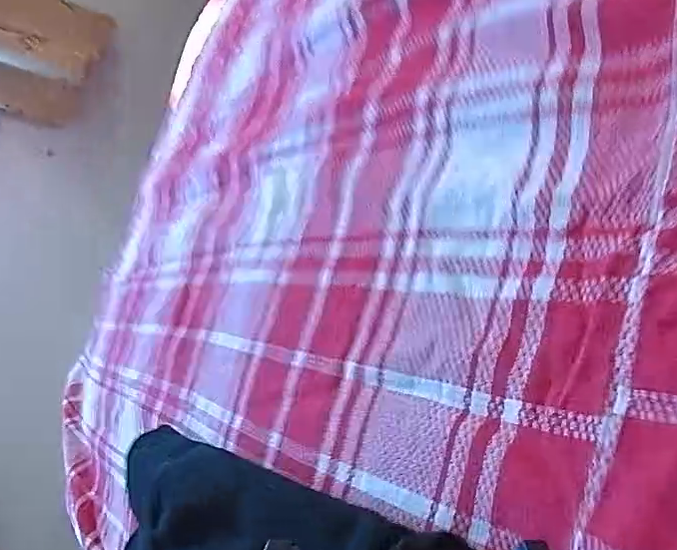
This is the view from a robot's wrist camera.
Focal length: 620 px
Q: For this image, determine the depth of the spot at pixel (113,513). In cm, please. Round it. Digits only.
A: 44
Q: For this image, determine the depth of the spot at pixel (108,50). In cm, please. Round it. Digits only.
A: 150
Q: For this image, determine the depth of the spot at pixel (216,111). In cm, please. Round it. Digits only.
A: 53
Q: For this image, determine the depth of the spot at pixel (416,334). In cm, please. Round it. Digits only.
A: 21
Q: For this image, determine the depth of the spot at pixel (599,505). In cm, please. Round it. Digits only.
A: 13
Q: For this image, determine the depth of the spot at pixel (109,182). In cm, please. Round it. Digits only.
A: 153
